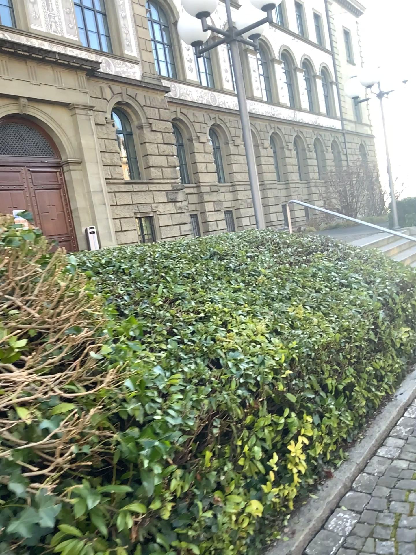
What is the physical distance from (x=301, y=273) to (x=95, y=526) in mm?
2731

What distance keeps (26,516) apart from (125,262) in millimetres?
1957

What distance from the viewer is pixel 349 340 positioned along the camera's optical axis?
3275 millimetres

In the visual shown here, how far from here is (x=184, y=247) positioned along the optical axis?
3.84 meters

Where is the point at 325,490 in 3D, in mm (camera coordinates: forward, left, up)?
(2559, -657, -1216)

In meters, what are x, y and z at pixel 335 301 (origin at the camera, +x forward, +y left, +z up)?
(3.55, -1.00, -0.23)

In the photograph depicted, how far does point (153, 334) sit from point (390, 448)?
172cm

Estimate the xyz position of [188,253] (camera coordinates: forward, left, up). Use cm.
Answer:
(364, 15, 14)

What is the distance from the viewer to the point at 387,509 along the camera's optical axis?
7.86ft

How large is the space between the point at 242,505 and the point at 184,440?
0.41 m

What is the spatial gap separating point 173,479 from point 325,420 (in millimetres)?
1299

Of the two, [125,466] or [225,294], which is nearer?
[125,466]

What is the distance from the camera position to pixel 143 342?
94.4 inches

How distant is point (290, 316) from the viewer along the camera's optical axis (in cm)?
308

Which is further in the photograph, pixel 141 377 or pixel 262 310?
pixel 262 310

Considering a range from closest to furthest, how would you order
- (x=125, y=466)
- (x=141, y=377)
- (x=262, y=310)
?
(x=141, y=377) < (x=125, y=466) < (x=262, y=310)

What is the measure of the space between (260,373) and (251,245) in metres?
2.08

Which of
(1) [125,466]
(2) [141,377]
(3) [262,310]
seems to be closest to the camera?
(2) [141,377]

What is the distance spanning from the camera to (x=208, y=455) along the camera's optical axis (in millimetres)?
1977

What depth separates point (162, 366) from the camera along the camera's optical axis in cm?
216

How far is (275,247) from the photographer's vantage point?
4395mm

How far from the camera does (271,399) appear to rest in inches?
95.0

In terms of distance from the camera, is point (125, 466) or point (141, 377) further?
point (125, 466)
